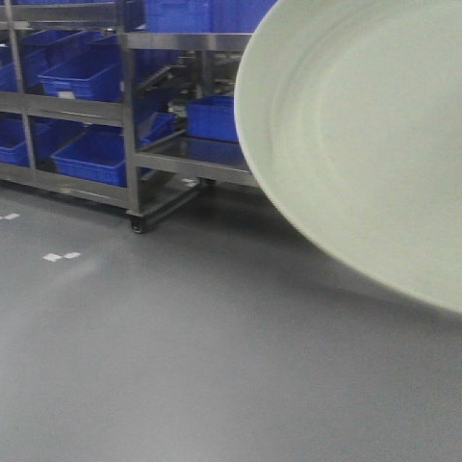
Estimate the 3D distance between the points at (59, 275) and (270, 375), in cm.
92.8
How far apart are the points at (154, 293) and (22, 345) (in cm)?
50.9
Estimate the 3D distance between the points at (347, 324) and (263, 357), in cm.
33.6
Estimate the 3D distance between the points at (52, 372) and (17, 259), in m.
0.765
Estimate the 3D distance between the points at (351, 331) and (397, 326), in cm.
16.5
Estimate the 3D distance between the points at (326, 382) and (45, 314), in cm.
93.9
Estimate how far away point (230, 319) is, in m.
1.592
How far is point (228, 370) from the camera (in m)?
1.398
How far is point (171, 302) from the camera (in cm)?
172.1
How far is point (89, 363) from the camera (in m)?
1.433
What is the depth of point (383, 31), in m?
0.260
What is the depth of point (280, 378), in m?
1.349
